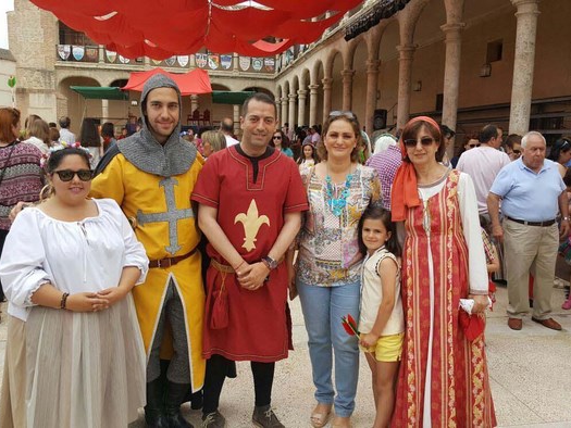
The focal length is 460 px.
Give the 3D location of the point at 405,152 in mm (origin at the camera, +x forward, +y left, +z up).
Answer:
(2464, -646, 332)

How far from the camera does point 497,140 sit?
204 inches

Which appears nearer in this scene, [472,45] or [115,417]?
[115,417]

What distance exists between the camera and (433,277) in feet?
7.59

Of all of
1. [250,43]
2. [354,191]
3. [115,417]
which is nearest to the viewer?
[115,417]

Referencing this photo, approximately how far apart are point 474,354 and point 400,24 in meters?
11.8

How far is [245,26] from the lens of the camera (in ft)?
28.2

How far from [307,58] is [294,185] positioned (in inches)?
855

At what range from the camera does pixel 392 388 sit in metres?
2.46

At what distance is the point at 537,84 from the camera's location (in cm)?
1102

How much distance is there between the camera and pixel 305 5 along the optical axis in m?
7.28

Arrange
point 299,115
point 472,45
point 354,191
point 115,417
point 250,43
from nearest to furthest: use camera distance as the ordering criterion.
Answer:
point 115,417 → point 354,191 → point 250,43 → point 472,45 → point 299,115

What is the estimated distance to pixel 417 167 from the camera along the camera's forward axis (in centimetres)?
244

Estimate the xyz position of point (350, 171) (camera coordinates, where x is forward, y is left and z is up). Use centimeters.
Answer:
(255, -36, 24)

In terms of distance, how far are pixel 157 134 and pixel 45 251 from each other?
845 mm

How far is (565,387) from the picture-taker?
10.7 ft

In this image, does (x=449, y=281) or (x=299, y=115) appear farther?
(x=299, y=115)

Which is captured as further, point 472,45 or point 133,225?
point 472,45

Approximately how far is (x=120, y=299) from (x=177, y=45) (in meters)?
8.68

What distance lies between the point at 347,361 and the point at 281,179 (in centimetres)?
108

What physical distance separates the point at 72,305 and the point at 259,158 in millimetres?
1158

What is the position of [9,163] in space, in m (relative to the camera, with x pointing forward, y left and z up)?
(4.06, 2.40, 0.44)

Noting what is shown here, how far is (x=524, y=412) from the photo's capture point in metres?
2.91
